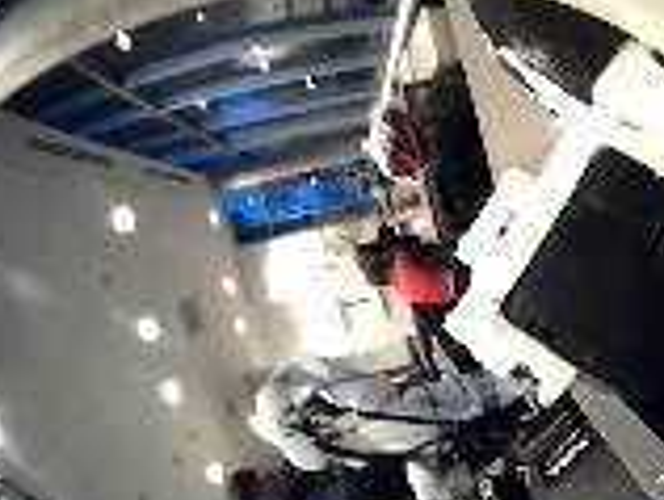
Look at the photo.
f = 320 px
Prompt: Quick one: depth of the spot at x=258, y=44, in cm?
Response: 293.6 centimetres.

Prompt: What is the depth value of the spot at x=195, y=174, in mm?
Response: 6398 millimetres.

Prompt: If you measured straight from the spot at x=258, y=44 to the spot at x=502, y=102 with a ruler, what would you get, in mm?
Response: 3168 millimetres.

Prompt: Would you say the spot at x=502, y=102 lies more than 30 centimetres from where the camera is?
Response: Yes.

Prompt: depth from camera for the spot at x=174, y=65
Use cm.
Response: 301.4 centimetres.

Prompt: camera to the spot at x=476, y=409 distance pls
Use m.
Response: 0.617 metres.

